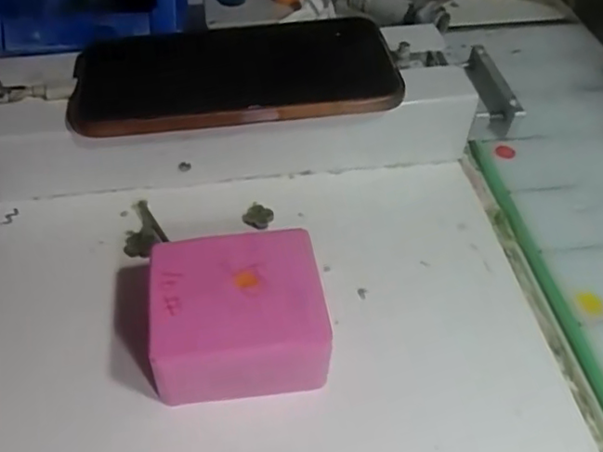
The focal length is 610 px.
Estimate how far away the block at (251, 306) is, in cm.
25.3
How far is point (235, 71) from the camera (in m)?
0.313
